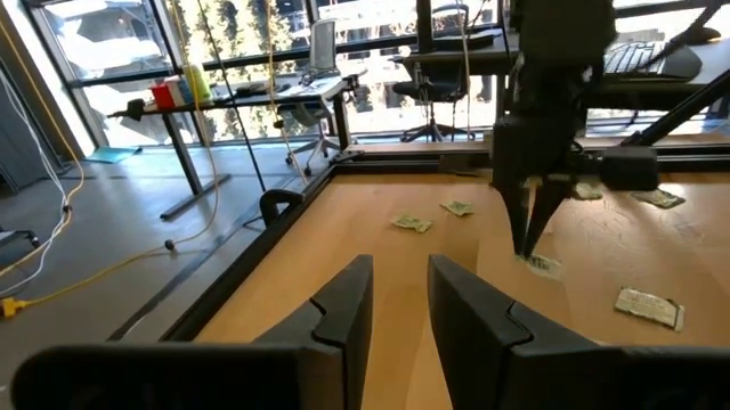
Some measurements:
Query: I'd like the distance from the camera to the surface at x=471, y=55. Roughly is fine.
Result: Depth: 1.1 meters.
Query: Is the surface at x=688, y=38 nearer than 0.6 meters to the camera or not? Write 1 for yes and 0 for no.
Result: 0
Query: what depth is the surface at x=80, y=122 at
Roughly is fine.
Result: I'd estimate 4.2 meters.
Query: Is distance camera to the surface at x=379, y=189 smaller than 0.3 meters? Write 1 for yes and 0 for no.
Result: 0
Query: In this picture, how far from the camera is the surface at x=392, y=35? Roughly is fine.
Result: I'd say 3.0 meters.
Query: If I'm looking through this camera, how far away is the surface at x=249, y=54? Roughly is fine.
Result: Approximately 3.4 meters.
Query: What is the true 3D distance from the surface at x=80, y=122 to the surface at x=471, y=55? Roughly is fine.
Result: Around 4.8 meters.
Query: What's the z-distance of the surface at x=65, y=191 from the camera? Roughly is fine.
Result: Somewhere near 3.6 meters.
